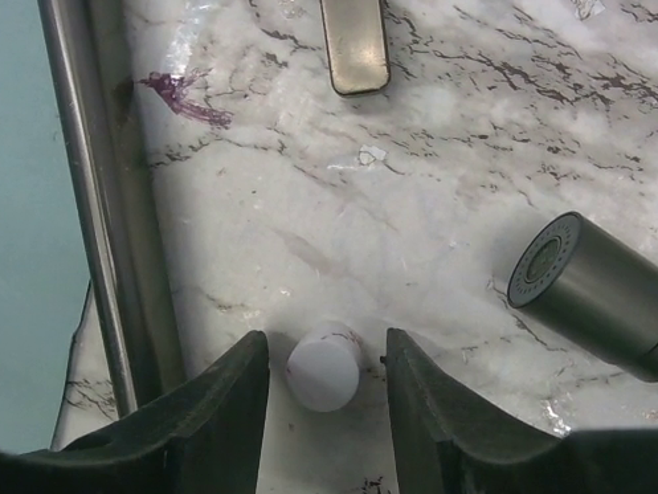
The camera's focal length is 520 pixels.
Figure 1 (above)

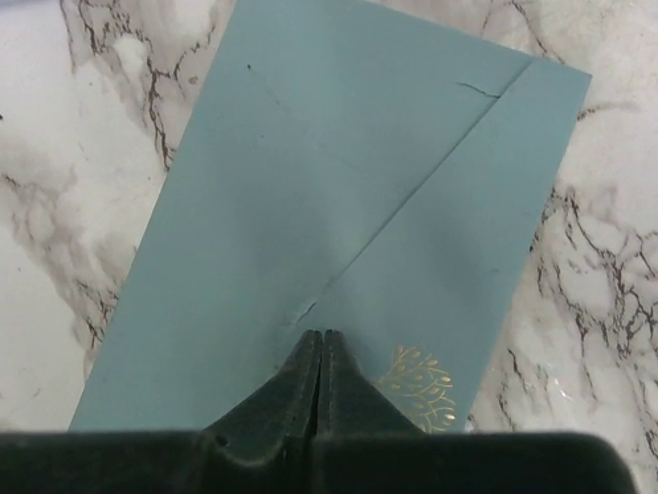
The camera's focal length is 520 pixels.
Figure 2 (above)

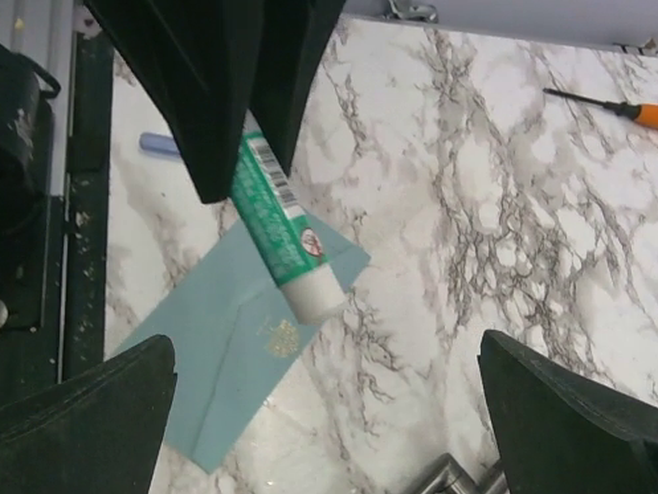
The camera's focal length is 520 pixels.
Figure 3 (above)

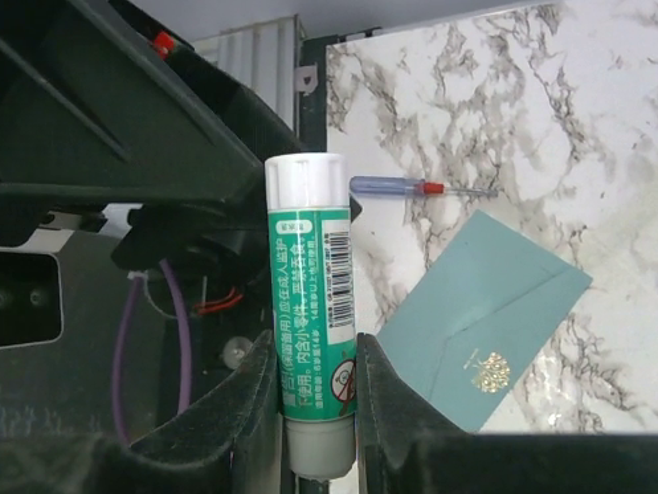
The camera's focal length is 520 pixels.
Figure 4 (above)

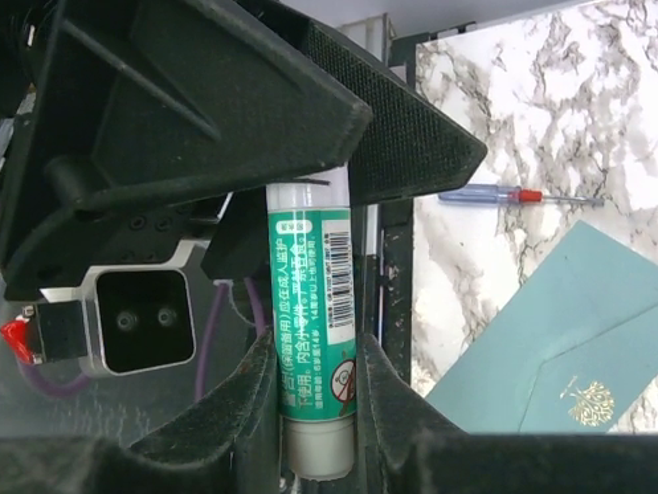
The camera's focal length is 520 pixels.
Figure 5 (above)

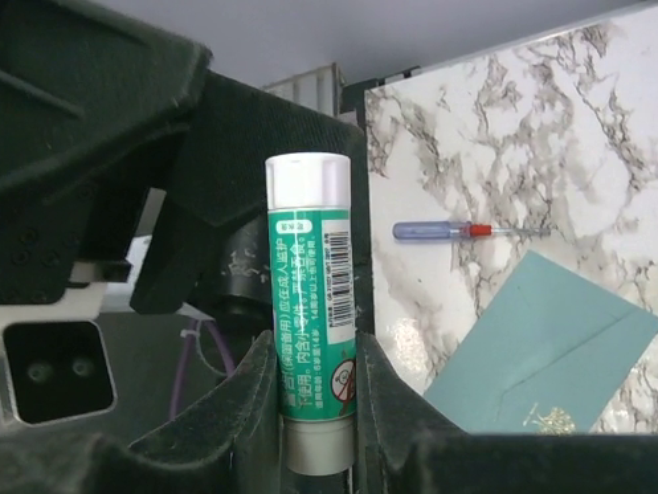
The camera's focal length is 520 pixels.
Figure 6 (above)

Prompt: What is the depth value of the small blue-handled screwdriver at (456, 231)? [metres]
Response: Close to 0.443 m.

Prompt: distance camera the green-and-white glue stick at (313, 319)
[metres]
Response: Depth: 0.114 m.

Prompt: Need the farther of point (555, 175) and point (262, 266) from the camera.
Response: Point (555, 175) is further away.

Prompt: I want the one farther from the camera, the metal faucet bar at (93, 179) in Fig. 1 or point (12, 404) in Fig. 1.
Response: point (12, 404) in Fig. 1

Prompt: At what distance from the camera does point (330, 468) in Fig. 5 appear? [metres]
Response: 0.114 m or so.

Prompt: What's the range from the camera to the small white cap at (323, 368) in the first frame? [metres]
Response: 0.134 m or so.

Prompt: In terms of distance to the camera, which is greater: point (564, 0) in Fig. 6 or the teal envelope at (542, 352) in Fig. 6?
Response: Looks like point (564, 0) in Fig. 6.

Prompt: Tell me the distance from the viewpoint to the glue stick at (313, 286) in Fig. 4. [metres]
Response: Around 0.112 m.

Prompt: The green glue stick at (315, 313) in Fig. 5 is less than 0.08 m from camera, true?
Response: No

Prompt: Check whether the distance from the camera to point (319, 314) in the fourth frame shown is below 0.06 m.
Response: No

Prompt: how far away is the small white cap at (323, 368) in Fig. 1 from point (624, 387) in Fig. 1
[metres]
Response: About 0.087 m, straight-line.

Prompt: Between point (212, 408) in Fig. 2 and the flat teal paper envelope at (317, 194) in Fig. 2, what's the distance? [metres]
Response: 0.072 m

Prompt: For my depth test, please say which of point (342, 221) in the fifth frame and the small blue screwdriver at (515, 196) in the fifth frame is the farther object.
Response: The small blue screwdriver at (515, 196) in the fifth frame is further away.

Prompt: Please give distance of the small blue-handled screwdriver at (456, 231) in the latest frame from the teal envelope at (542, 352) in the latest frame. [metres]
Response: I get 0.123 m.

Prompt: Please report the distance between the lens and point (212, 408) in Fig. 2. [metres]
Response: I'd say 0.156 m.

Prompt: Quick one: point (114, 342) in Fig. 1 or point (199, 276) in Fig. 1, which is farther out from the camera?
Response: The more distant is point (199, 276) in Fig. 1.

